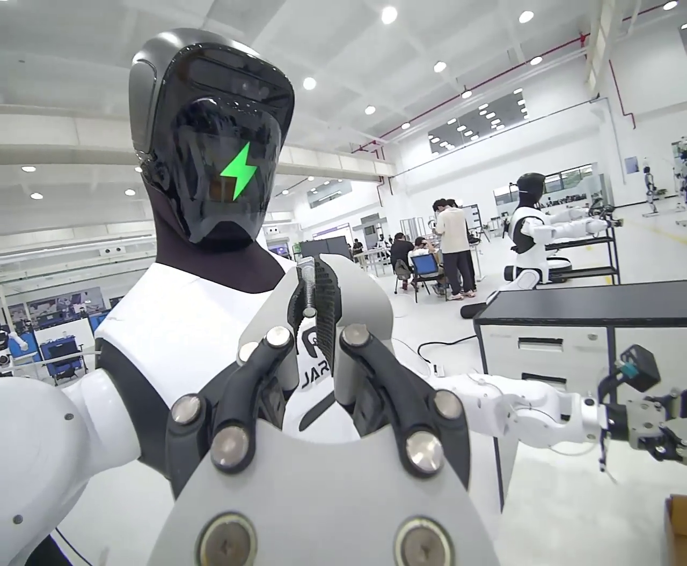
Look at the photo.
If you measured straight from the spot at pixel [248, 345] to the spot at pixel [284, 29] with a ruler, what would you get? Reply in plain English.
Straight line: 13.8 feet.
Which is farther away in this picture, the spot at pixel [284, 29] or the spot at pixel [368, 383]? Reply in plain English.
The spot at pixel [284, 29] is further away.
which one closer to camera, the spot at pixel [529, 278] or the spot at pixel [248, 345]? Reply in plain English.
The nearer one is the spot at pixel [248, 345].
camera to the spot at pixel [128, 415] distance pls
Reply in plain English.
About 0.7 feet from the camera.
